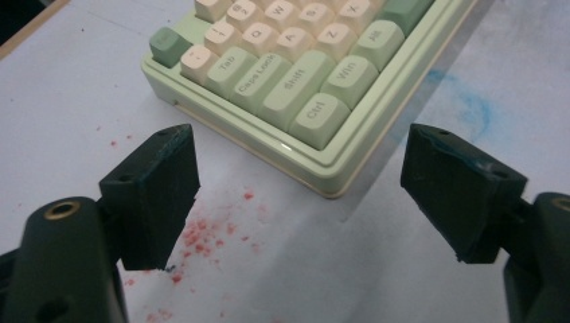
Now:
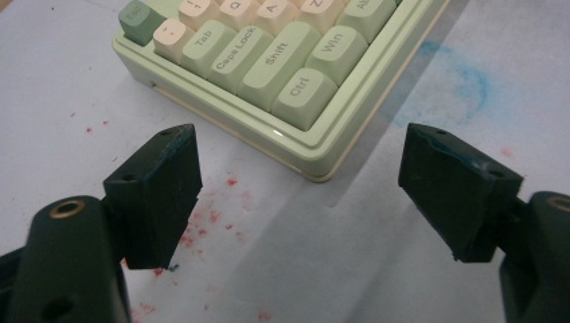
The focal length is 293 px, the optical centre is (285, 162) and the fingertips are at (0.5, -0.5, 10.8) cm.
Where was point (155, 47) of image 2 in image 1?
[181, 70]
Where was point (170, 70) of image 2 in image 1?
[193, 90]
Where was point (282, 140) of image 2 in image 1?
[298, 158]
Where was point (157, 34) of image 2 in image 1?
[185, 58]
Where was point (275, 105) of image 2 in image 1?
[293, 126]
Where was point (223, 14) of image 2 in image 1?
[246, 41]
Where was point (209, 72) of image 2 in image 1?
[231, 93]
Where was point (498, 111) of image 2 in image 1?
[500, 136]
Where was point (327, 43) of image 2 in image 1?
[341, 71]
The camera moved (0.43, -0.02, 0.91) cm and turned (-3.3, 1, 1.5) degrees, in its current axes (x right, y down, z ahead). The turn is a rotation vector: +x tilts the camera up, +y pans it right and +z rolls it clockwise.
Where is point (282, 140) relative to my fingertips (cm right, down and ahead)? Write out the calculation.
Same point in image 1: (298, 158)
Lens distortion: small, but the point shifts too little to triangulate reliably
Estimated depth ≈ 11.3 cm
Right of the camera = (x - centre x) × depth / focal length = (282 - 285) × 11.3 / 293 = -0.1 cm
Down from the camera = (y - centre y) × depth / focal length = (140 - 162) × 11.3 / 293 = -0.8 cm
From the fingertips = (right, down, depth) - fingertips = (-0.1, -0.8, 11.3) - (0.5, -0.5, 10.8) = (-0.6, -0.3, 0.5) cm
Is that point where the fingertips would close? maybe
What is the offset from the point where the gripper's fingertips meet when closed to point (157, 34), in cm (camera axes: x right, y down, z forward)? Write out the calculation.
Same point in image 1: (185, 58)
Lens distortion: small
Without the rotation = (185, 58) rotated by (3.3, -1, -1.5) degrees = (174, 41)
Disparity in x = 174 - 157 = 17 px
Pixels from centre = 174 - 285 = -111 px
Depth = (focal length × move right - pixels from centre × move ahead) / disparity = (293 × 0.43 - (-111) × 0.91) / 17 = (125.99 - (-101.01)) / 17 = 227 / 17 = 13.4 cm
Right of the camera = (x - centre x) × depth / focal length = (157 - 285) × 13.4 / 293 = -5.9 cm
Down from the camera = (y - centre y) × depth / focal length = (34 - 162) × 13.4 / 293 = -5.9 cm
From the fingertips = (right, down, depth) - fingertips = (-5.9, -5.9, 13.4) - (0.5, -0.5, 10.8) = (-6.4, -5.4, 2.6) cm
Is that point where the fingertips would close? no
